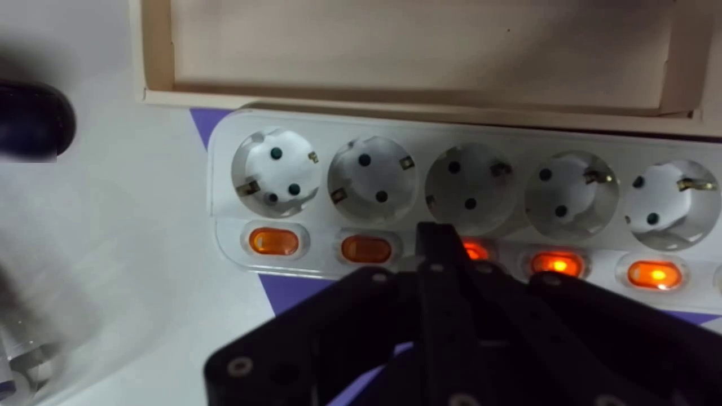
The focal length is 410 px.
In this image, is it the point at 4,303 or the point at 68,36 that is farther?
the point at 4,303

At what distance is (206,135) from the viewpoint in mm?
218

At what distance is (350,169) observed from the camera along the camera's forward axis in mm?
193

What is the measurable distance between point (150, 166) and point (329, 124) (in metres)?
0.11

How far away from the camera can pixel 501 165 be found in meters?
0.18

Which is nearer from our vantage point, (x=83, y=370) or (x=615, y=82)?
(x=615, y=82)

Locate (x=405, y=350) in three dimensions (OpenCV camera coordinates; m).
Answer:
(0.010, 0.034, 0.096)

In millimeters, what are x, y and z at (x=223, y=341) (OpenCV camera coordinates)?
(-80, 78, 236)

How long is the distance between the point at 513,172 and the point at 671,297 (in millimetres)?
90

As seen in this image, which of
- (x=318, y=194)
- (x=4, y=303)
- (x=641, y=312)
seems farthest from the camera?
(x=4, y=303)

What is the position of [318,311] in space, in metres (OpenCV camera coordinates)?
(-0.011, 0.027, 0.104)

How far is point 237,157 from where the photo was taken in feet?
0.60

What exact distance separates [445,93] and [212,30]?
0.394ft

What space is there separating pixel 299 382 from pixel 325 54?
0.16 m

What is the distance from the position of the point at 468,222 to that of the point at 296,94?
10.6 centimetres

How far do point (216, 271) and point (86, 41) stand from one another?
0.14 metres

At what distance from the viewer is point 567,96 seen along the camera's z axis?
20.5 cm

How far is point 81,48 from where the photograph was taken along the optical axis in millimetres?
215

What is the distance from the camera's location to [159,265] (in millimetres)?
231

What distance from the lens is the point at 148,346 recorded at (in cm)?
23.9

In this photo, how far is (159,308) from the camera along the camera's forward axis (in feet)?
0.77

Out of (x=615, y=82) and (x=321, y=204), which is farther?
(x=615, y=82)

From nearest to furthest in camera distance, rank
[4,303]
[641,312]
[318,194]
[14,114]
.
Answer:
[641,312]
[318,194]
[14,114]
[4,303]
